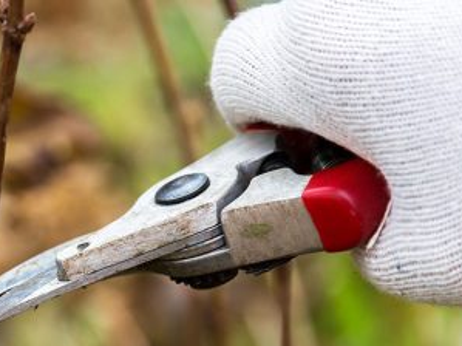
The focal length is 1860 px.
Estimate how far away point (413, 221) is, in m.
0.421
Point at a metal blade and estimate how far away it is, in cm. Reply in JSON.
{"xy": [59, 288], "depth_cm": 41.7}
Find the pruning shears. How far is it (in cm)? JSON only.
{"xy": [209, 223], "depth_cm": 42.3}
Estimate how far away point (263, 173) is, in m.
0.440
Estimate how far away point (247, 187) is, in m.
0.433
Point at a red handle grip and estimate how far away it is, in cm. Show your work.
Location: (346, 204)
Endpoints: (328, 251), (363, 161)
Size in the image = √((363 − 328)² + (251 − 161)²) = 97 px
Real size ≈ 2.2 cm
Depth = focal length × real size ÷ size in the image = 1860 × 2.2 ÷ 97 = 42.2 cm
